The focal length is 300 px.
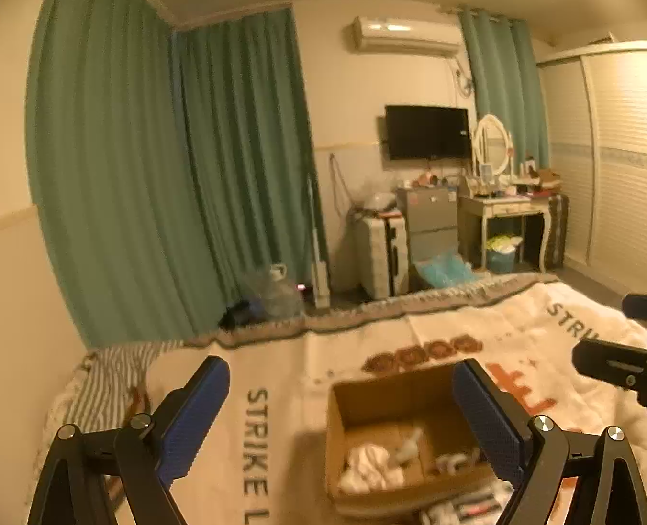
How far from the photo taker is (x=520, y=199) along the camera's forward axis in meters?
1.845

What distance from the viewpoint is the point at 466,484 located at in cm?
24.1

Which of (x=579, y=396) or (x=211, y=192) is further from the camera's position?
(x=211, y=192)

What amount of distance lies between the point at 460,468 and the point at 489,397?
33.8 cm

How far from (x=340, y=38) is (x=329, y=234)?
1582mm

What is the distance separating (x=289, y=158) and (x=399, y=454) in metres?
2.073

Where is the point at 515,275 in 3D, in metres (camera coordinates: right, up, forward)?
(0.588, -0.033, 0.771)

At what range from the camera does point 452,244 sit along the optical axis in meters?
1.957

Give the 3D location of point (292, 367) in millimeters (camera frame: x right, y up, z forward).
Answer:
(-65, -213, 575)

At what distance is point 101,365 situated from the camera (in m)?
0.612

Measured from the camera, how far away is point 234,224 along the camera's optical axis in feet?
7.184

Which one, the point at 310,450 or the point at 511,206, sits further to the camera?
the point at 511,206

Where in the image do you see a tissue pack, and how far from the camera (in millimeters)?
(466, 515), 202 millimeters

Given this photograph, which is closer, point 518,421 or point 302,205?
point 518,421

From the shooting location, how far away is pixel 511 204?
1852 millimetres

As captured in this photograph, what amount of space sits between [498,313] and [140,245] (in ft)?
4.632

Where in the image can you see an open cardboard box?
(341, 494)

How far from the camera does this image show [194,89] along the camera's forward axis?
5.879ft

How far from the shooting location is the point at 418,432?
39.0 cm
